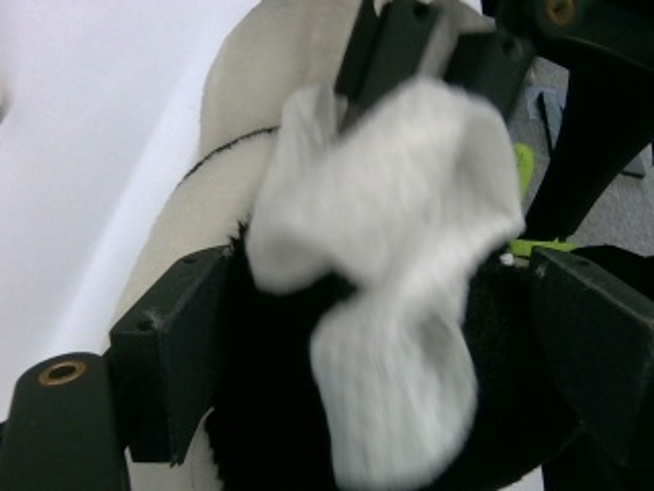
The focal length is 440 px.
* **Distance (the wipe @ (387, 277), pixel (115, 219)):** 21 centimeters.
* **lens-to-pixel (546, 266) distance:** 9 centimeters.
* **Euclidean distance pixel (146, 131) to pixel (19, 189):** 8 centimeters.
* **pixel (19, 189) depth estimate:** 24 centimeters.
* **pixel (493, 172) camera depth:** 8 centimeters.
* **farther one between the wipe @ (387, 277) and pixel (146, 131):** Pixel (146, 131).
